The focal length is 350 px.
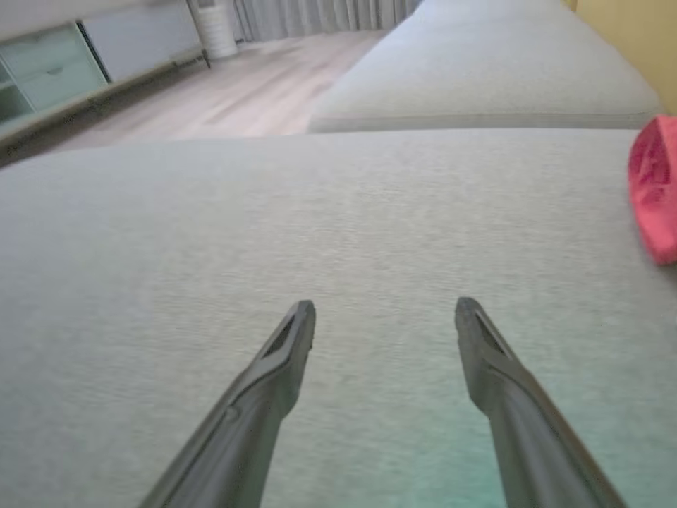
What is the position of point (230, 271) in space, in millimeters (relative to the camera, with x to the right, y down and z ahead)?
(-64, 11, 216)

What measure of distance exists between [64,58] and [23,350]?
2.327 meters

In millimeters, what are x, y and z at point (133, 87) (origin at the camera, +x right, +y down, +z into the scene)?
(-1458, -1190, 2718)

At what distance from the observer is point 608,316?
0.475 feet

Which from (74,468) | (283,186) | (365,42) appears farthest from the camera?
(365,42)

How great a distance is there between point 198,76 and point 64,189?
2.719 m

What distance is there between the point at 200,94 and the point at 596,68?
2.244 metres

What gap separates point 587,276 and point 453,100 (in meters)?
0.413

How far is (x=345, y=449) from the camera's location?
0.130 m

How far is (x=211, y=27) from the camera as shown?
2.937 meters

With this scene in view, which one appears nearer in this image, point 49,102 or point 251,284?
point 251,284

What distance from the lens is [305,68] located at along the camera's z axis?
237.6 cm

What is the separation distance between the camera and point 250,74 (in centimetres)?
250.4

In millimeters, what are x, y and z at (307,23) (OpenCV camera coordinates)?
(-278, -2154, 3441)

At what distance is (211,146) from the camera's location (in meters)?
0.411

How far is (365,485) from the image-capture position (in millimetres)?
119

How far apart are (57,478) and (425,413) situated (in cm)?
15.9

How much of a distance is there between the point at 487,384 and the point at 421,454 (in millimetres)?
63

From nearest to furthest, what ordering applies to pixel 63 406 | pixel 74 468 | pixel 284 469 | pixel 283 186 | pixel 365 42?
pixel 284 469
pixel 74 468
pixel 63 406
pixel 283 186
pixel 365 42

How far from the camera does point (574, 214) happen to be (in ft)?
0.660

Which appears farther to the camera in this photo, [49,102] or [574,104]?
[49,102]

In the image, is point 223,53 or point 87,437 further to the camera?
point 223,53

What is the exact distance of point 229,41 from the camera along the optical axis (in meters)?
3.065
